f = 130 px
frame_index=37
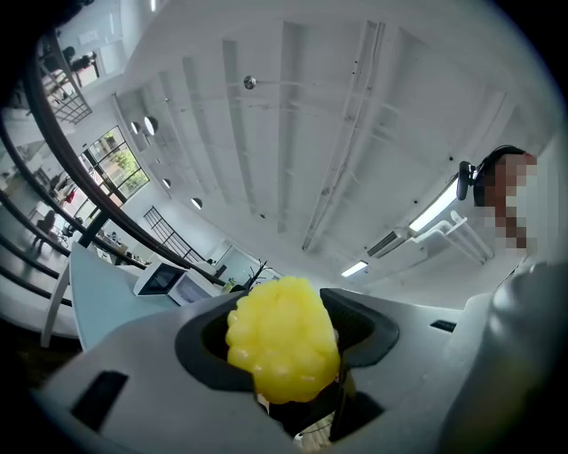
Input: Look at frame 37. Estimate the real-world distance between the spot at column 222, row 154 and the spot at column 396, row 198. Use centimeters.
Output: Approximately 470 cm
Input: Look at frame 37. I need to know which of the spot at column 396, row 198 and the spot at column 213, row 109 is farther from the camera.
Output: The spot at column 213, row 109
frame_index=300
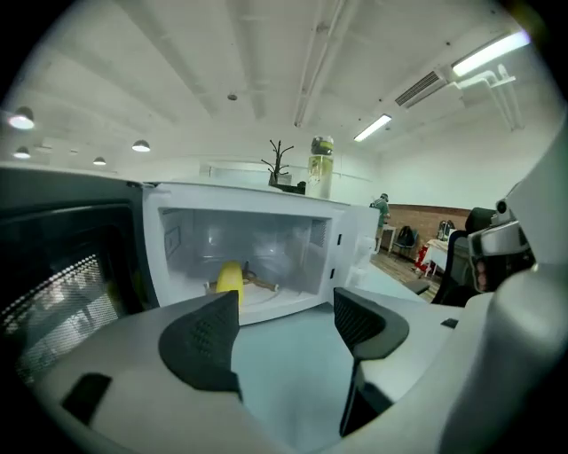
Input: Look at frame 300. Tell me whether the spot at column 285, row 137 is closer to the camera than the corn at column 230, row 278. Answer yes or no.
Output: No
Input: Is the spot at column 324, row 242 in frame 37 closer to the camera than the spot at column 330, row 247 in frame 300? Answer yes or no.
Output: No
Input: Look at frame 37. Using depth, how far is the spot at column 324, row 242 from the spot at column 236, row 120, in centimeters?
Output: Approximately 417 cm
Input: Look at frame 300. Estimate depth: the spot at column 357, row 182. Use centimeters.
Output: Approximately 391 cm
